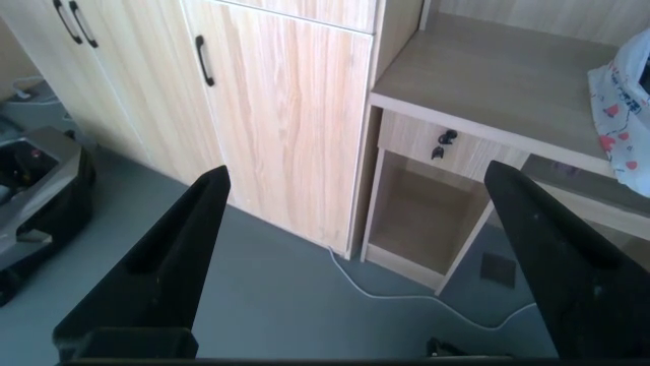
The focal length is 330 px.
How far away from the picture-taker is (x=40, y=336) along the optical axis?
2.997ft

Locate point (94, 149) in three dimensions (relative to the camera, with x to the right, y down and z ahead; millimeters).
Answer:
(-902, -156, 1329)

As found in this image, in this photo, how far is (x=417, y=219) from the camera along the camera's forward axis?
107.4 cm

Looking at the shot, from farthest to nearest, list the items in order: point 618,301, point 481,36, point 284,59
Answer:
point 481,36, point 284,59, point 618,301

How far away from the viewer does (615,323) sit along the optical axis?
7.3 centimetres

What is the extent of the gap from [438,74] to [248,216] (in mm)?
788

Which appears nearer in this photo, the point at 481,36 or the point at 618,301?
the point at 618,301

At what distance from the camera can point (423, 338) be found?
0.960 m

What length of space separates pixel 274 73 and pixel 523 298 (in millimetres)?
987

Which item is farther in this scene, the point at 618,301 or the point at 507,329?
the point at 507,329

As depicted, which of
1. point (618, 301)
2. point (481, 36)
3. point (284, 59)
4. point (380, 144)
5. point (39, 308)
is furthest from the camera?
point (39, 308)

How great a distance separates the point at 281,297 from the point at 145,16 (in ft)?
2.662

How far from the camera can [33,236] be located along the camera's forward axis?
3.120 ft

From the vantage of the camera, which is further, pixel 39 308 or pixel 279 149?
pixel 39 308

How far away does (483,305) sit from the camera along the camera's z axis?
1.018 meters

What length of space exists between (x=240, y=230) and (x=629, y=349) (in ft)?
3.751

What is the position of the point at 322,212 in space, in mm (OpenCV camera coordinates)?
(1, 69, 955)

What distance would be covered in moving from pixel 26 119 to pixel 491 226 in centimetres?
188.9

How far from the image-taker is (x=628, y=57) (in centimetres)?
54.5

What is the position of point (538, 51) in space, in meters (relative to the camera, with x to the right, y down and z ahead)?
(0.486, -0.308, 0.742)

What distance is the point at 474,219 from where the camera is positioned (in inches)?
31.67

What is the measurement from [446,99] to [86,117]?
1211mm

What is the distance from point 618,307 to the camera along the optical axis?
72 millimetres
